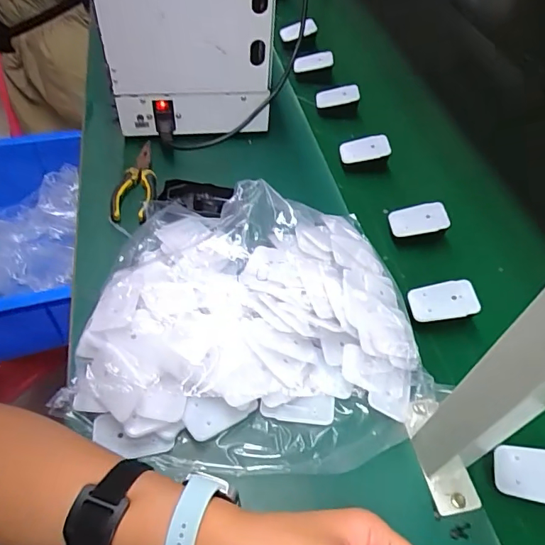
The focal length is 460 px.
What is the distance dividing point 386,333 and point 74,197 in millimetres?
573

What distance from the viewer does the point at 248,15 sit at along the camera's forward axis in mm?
564

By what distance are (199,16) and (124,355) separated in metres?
0.416

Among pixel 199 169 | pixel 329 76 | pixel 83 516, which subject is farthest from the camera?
pixel 329 76

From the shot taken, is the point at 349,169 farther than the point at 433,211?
Yes

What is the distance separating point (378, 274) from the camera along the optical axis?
52.2cm

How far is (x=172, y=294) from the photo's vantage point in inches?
17.62

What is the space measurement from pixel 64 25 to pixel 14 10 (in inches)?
4.76

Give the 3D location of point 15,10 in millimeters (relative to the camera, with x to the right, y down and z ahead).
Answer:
(-677, -692, 1217)

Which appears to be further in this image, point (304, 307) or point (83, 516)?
point (304, 307)

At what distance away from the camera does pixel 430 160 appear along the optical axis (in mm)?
1185

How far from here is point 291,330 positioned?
0.447 m

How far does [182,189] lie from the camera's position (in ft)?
1.938

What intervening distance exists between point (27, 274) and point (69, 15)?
0.917 m

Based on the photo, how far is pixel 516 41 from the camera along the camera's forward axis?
1.420 m

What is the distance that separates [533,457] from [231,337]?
28.5 cm

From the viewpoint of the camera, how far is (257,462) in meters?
0.401

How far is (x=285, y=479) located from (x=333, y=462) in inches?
1.78

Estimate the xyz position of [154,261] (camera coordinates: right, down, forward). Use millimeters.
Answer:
(-125, -12, 488)

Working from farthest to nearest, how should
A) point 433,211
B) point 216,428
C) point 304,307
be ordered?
point 433,211 > point 304,307 > point 216,428

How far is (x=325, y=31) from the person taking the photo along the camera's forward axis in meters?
1.233

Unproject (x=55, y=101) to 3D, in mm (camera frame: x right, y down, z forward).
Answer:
(-631, -499, 1341)

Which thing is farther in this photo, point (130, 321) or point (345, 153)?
point (345, 153)
